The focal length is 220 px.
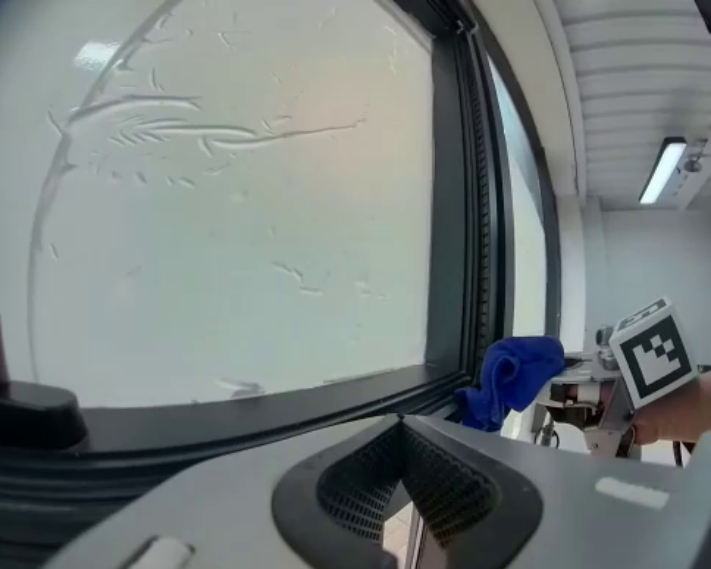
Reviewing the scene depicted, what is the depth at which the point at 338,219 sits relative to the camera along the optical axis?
0.22m

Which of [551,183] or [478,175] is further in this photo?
[551,183]

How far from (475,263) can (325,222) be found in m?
0.19

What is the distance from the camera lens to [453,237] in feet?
0.94

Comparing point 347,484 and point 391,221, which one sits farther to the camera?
point 391,221

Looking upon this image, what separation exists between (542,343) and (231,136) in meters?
0.35

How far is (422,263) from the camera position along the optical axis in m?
0.30

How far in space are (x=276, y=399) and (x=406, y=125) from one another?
0.37 m

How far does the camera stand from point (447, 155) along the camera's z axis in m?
0.31

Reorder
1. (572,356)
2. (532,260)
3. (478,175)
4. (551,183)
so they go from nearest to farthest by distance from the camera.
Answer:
(572,356) < (478,175) < (532,260) < (551,183)

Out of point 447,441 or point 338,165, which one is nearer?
point 447,441

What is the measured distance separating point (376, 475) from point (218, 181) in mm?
206

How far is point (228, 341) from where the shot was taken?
0.15 m

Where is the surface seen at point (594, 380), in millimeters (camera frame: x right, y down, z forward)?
(206, 79, 115)

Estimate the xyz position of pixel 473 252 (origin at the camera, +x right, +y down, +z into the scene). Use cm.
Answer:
(15.2, -4.6, 26.4)

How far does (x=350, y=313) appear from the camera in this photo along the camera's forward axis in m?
0.22

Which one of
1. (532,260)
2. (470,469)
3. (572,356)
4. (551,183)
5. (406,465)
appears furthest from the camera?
(551,183)

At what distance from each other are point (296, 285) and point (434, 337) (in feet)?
0.65

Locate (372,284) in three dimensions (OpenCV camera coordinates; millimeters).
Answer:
(18, 0, 239)

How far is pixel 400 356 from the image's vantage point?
0.857 feet

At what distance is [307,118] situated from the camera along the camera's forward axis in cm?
19.6

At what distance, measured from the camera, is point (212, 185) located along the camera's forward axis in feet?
0.49

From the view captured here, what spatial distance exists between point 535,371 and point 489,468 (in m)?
0.18
